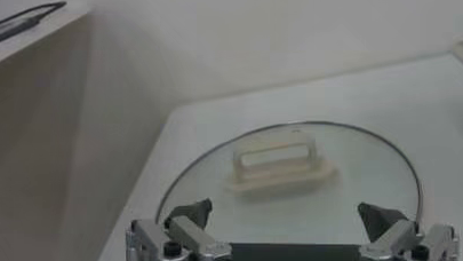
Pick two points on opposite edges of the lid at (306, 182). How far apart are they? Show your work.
Actual size ≈ 27.5 cm
Opposite edges: (174, 182), (417, 182)
Size in the image = 417 - 174 = 243 px
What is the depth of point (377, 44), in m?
0.616
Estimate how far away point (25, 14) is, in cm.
55.1
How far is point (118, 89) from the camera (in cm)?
64.9
